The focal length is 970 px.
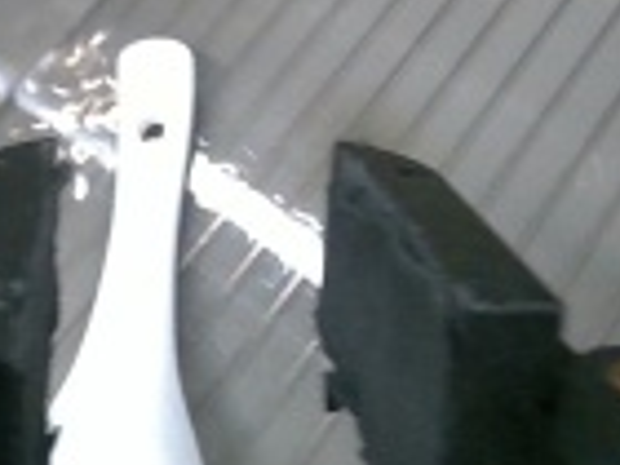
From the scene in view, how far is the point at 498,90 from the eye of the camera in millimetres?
215

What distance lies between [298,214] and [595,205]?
5.7 centimetres

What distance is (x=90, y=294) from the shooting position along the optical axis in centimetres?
19.8

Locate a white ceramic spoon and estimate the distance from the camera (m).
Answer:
(148, 369), 0.182 m

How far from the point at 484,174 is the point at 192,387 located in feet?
0.241

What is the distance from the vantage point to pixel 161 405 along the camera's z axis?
0.180 meters

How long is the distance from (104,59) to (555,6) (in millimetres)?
101

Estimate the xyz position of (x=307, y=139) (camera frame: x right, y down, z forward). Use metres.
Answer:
(-0.001, -0.020, 0.211)

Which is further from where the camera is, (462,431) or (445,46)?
(445,46)

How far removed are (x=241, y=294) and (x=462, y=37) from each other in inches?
2.99

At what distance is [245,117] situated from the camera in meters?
0.213

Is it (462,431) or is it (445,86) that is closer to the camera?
(462,431)

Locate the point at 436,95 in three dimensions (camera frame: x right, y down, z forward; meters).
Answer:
(0.026, -0.030, 0.215)

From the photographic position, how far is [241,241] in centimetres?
20.3

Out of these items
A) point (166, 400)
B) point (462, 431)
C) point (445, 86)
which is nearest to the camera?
point (462, 431)

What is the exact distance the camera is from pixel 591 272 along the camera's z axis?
201mm

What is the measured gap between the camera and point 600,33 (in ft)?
0.723

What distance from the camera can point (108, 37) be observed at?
221 millimetres
